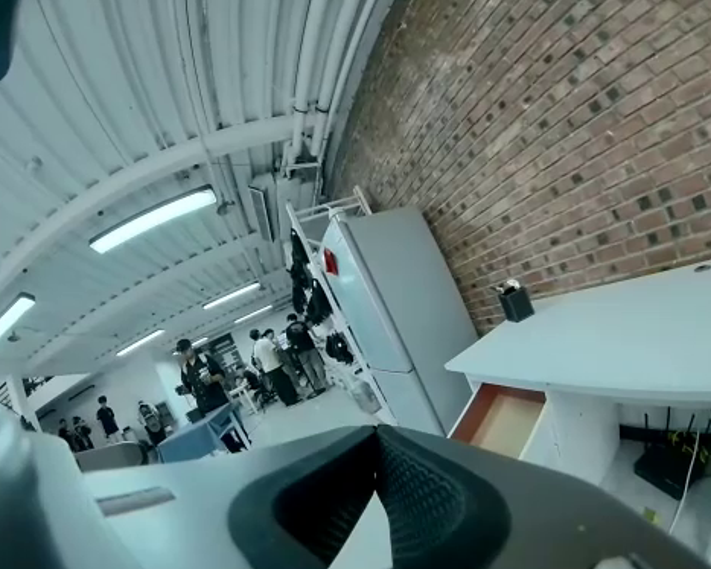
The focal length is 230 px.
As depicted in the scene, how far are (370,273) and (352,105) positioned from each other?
59.16 inches

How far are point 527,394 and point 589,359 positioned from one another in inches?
13.32

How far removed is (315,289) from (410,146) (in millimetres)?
1150

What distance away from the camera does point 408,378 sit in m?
1.07

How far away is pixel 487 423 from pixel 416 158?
4.742 feet

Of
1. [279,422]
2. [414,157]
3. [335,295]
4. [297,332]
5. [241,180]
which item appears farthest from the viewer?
[297,332]

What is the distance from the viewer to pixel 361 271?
1125mm

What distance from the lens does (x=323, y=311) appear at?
174.0cm

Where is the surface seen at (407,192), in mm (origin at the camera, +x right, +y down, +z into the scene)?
(344, -637, 1525)

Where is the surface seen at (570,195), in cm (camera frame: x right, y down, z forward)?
(79.1, -36.6, 64.6)

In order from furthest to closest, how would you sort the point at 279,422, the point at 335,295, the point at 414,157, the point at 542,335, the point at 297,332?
the point at 297,332 → the point at 279,422 → the point at 335,295 → the point at 414,157 → the point at 542,335

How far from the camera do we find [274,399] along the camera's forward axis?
5.47 meters

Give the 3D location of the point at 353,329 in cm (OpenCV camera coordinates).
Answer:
(-1.3, 29.8, 151.8)

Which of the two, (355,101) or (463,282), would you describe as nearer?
(463,282)

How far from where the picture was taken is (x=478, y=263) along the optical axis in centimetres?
118.3

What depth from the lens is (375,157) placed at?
5.558 ft

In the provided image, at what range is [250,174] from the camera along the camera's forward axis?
2.46 meters

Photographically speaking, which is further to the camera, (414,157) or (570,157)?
(414,157)

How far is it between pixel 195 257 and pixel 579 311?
430.7cm

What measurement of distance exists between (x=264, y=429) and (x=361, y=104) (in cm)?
451.7

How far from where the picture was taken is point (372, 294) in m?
1.11

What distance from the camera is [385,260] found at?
119.0 centimetres
